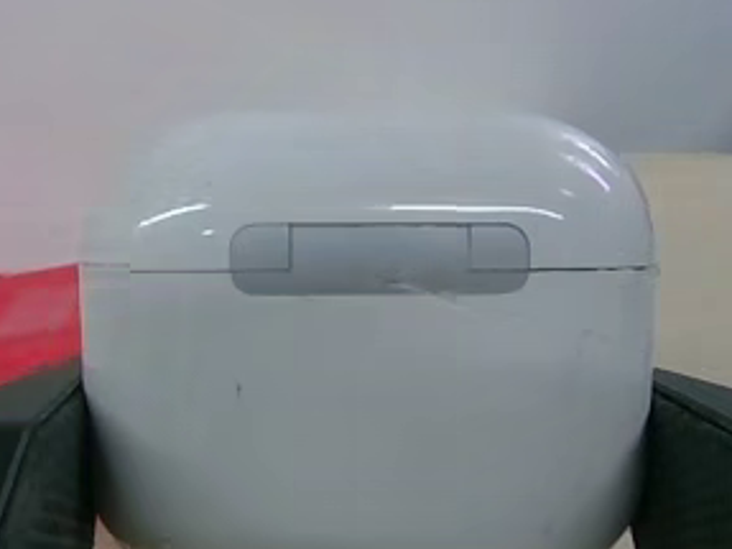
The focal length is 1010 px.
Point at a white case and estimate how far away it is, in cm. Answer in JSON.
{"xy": [371, 328], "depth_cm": 8.6}
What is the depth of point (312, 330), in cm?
8.6
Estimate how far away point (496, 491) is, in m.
0.088
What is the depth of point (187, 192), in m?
0.079
